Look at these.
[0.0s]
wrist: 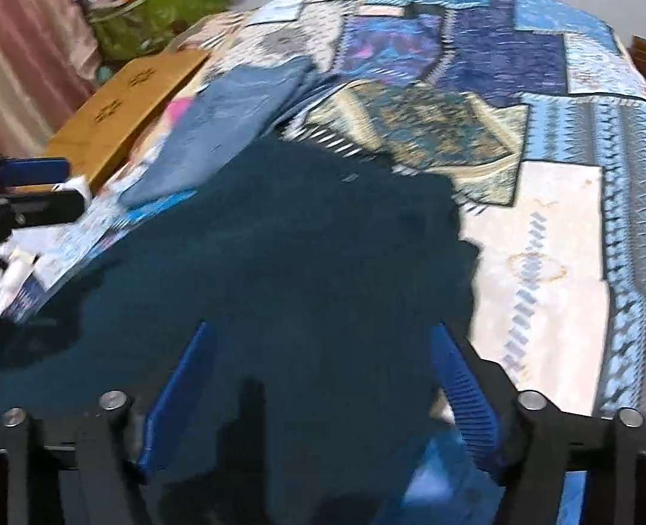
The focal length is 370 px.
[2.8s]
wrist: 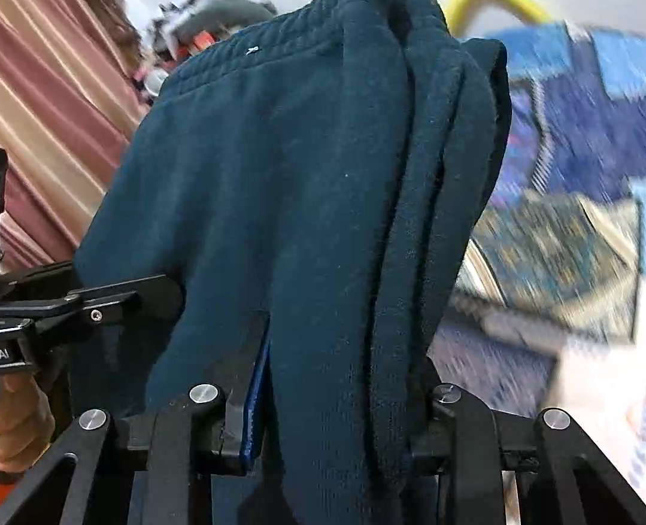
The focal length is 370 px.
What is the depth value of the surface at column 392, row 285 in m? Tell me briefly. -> Its depth is about 0.079 m.
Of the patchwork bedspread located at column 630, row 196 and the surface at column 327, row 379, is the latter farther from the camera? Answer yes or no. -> no
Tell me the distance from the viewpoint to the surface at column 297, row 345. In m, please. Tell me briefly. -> Somewhere near 0.084 m.
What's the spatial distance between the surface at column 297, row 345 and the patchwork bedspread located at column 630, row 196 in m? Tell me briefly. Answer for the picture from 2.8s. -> I'd say 0.442 m.
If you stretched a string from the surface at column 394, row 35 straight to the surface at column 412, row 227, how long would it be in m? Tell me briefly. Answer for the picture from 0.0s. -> It's about 0.500 m.
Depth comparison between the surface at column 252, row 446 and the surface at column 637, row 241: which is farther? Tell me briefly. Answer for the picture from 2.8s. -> It would be the surface at column 637, row 241.
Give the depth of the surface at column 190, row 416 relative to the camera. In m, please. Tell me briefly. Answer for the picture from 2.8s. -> It's 0.069 m away.
